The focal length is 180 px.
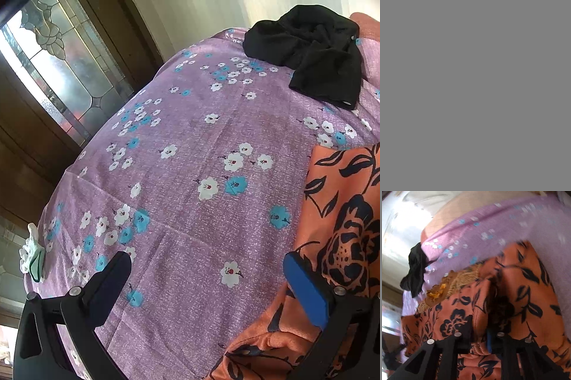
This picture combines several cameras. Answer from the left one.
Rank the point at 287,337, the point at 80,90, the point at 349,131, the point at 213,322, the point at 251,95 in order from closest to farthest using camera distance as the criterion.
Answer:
the point at 287,337 < the point at 213,322 < the point at 349,131 < the point at 251,95 < the point at 80,90

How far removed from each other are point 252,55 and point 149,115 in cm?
25.4

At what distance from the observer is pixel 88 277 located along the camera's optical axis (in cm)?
17.5

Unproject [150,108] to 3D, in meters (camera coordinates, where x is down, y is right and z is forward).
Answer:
(-0.164, -0.083, 0.330)

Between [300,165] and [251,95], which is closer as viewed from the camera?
[300,165]

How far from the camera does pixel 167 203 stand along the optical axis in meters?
0.19

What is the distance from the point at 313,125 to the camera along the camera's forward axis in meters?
0.18

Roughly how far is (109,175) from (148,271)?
16.4cm

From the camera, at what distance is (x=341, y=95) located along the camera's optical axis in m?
0.18

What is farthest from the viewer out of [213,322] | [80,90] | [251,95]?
[80,90]

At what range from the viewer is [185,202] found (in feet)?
0.61

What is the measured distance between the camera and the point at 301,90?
0.689ft

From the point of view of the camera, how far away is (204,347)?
0.340 ft

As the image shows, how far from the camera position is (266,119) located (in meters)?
0.21

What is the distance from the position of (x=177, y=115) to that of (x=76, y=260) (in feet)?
0.88

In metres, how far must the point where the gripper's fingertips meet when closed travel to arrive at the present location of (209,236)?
0.03

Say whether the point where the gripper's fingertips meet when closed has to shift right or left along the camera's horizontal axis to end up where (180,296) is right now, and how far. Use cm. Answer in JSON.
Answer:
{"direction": "left", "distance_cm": 2.1}

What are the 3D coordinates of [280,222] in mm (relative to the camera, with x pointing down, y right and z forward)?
(28, 80, 142)

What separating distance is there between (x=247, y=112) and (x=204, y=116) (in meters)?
0.06

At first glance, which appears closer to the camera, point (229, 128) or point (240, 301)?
point (240, 301)

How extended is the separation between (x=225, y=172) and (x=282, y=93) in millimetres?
179

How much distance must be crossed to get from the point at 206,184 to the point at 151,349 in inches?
6.99

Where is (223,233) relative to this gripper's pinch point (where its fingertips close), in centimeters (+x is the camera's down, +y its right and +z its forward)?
(-0.3, 1.8, 2.8)

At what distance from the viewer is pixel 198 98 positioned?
29.0 cm

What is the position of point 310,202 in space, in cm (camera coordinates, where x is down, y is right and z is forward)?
(0.9, 9.5, 11.9)

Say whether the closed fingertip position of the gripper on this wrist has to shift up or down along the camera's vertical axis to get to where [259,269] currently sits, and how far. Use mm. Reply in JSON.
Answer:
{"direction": "down", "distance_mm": 21}

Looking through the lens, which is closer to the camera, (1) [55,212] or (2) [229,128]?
(2) [229,128]
